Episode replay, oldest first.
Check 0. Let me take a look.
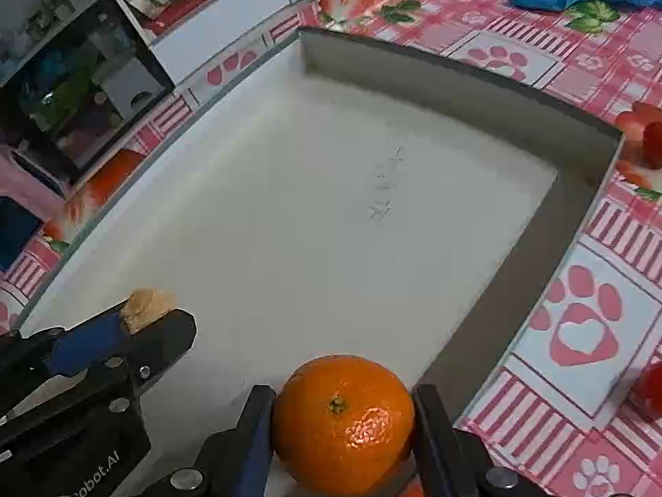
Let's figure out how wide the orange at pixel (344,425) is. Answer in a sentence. The true width of the orange at pixel (344,425) is 0.037 meters.
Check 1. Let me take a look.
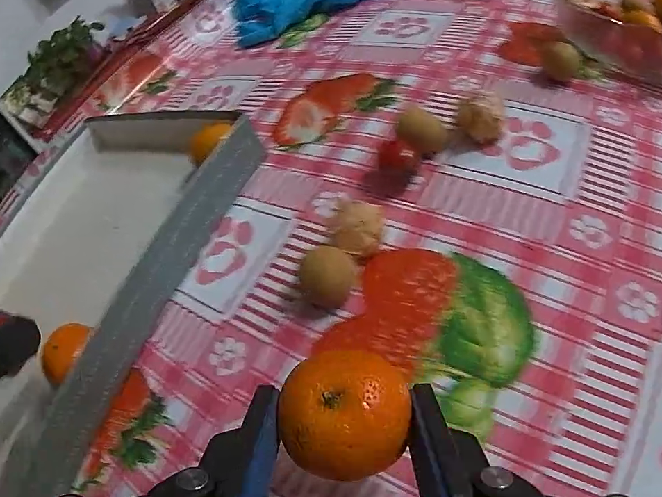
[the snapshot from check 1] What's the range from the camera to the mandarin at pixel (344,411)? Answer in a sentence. The mandarin at pixel (344,411) sits 0.099 meters from the camera.
